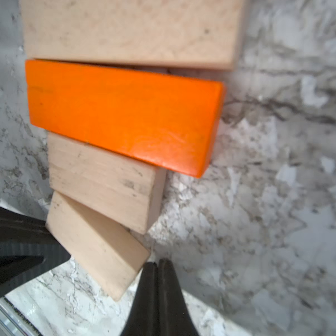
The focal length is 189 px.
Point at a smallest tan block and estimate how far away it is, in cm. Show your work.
Pixel: (98, 253)
Edges: (52, 198), (134, 278)
Span in the image = √((134 − 52)² + (278 − 198)²) = 115 px
Real span ≈ 5.8 cm
Depth = focal length × real span ÷ span in the image = 189 × 5.8 ÷ 115 = 9.5 cm
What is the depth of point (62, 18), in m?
0.07
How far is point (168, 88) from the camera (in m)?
0.06
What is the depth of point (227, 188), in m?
0.07
